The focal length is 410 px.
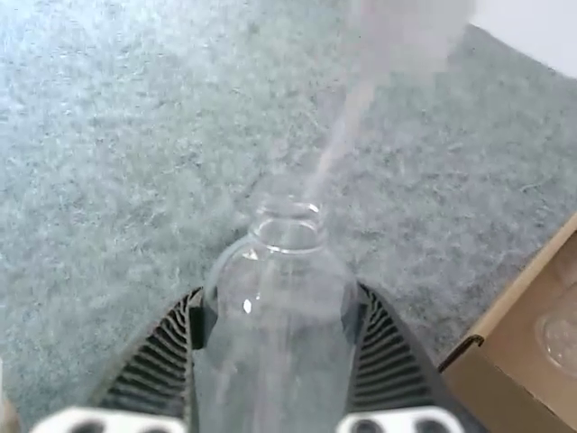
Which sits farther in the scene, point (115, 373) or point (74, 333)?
point (74, 333)

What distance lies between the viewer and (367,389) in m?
0.09

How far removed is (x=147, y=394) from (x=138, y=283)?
0.480 ft

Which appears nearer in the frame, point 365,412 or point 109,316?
point 365,412

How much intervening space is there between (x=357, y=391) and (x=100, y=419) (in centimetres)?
5.0

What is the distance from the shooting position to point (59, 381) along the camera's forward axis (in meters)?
0.19

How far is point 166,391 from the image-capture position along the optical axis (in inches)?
3.34

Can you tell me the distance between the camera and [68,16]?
358mm

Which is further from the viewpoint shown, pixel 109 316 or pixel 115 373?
pixel 109 316

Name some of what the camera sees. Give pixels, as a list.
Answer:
- tube [347,118]

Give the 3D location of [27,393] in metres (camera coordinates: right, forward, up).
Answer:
(-0.124, 0.186, -0.081)

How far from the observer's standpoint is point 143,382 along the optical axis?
8.6cm

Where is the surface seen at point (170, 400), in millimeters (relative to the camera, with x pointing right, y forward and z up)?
(-26, 83, -37)

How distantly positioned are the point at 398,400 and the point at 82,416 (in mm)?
60

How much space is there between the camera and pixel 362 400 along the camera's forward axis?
84 mm

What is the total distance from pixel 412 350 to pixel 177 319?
0.06 m

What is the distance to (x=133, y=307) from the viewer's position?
211 mm

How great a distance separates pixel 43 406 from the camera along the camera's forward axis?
0.600 feet
